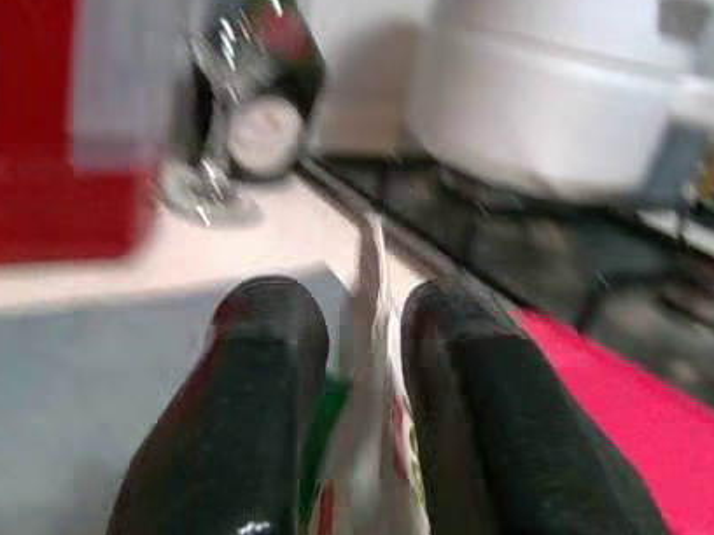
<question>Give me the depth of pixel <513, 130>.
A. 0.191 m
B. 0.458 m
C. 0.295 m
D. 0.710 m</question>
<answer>B</answer>
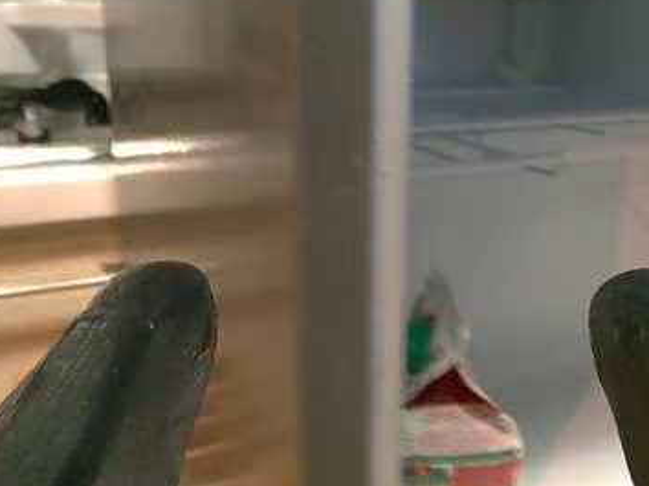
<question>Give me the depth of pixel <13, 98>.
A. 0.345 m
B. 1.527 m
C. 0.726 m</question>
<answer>C</answer>
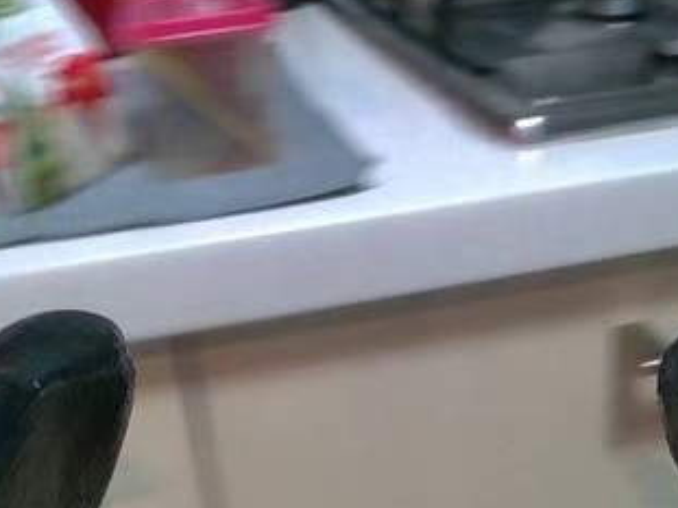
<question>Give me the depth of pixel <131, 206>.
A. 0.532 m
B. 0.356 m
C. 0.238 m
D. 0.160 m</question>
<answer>B</answer>
